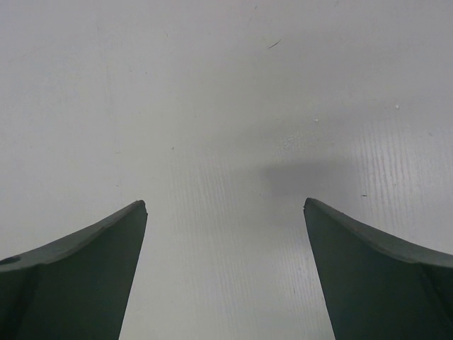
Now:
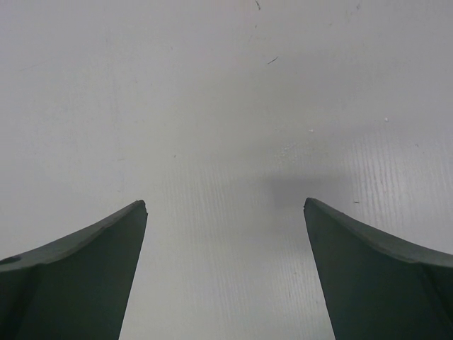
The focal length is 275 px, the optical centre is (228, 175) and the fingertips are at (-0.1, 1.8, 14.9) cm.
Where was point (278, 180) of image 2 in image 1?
[281, 171]
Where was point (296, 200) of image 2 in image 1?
[300, 192]
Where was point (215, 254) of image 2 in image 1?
[217, 248]
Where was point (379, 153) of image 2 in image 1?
[388, 143]
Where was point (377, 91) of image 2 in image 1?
[387, 76]
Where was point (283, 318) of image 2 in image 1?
[287, 313]
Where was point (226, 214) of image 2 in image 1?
[227, 207]
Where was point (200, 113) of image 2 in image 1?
[198, 102]
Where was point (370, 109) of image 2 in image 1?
[379, 95]
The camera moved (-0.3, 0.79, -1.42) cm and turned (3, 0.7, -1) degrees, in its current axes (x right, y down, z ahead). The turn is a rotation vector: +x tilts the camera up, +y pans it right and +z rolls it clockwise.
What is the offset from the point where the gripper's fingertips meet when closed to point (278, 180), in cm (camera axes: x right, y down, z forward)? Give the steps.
In image 1: (281, 171)
Lens distortion: small
Without the rotation = (281, 171) rotated by (-3, -0.7, 1) degrees = (277, 186)
Parallax in y = 186 − 180 = 6 px, too small to triangulate
Estimated depth ≈ 29.9 cm
Right of the camera = (x − centre x) × depth ÷ focal length = (278 − 228) × 29.9 ÷ 275 = 5.4 cm
Down from the camera = (y − centre y) × depth ÷ focal length = (180 − 175) × 29.9 ÷ 275 = 0.5 cm
Offset = (right, down, depth) − fingertips = (5.4, 0.5, 29.9) − (-0.1, 1.8, 14.9) = (5.5, -1.3, 15.0) cm
Between the fingers? no
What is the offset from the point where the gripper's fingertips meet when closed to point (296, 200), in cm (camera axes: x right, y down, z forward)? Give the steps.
In image 1: (300, 192)
Lens distortion: small, but there's too little parallax to triangulate reliably
Estimated depth ≈ 29.3 cm
Right of the camera ≈ 7.4 cm
Down from the camera ≈ 2.7 cm
Offset = (right, down, depth) − fingertips = (7.4, 2.7, 29.3) − (-0.1, 1.8, 14.9) = (7.5, 0.9, 14.4) cm
Between the fingers? no
